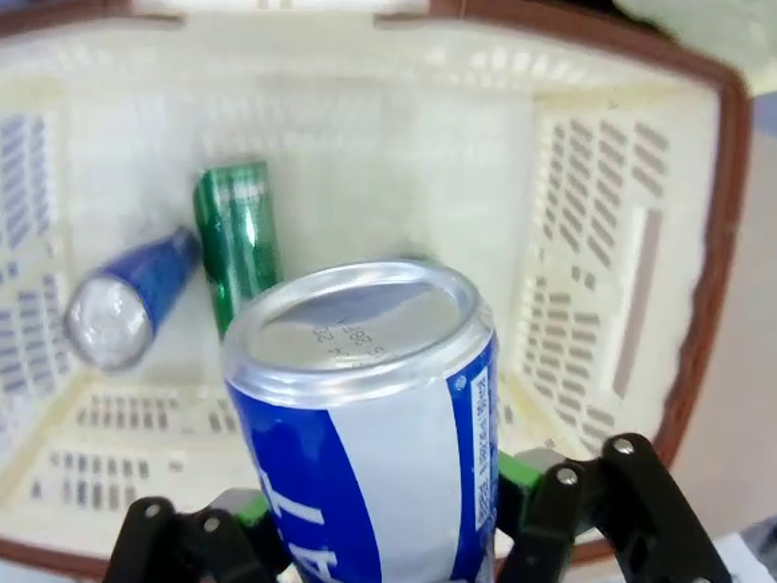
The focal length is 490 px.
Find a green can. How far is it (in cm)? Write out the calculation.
Pixel: (237, 240)
Edge pixels: (203, 254), (274, 244)
Apparent span = √((274 - 203)² + (254 - 244)²) = 72 px
Actual span ≈ 4.8 cm
Distance = focal length · actual span / apparent span = 490 · 4.8 / 72 = 32.7 cm
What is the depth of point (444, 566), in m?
0.10
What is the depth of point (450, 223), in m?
0.36
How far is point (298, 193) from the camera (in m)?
0.34
